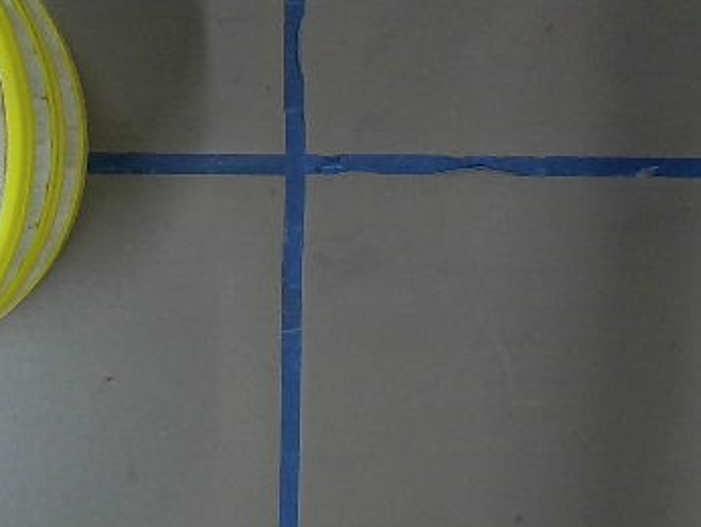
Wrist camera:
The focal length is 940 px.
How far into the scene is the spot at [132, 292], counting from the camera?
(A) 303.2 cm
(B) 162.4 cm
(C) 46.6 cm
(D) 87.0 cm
(C) 46.6 cm
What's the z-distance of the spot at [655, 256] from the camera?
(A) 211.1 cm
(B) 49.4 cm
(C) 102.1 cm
(B) 49.4 cm
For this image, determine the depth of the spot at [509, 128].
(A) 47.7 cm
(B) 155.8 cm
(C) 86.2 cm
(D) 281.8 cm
(A) 47.7 cm
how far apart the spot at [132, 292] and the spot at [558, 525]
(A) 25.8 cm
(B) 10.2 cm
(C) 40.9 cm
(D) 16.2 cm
(A) 25.8 cm
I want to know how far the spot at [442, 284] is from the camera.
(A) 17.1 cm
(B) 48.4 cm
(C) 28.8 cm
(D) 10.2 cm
(B) 48.4 cm
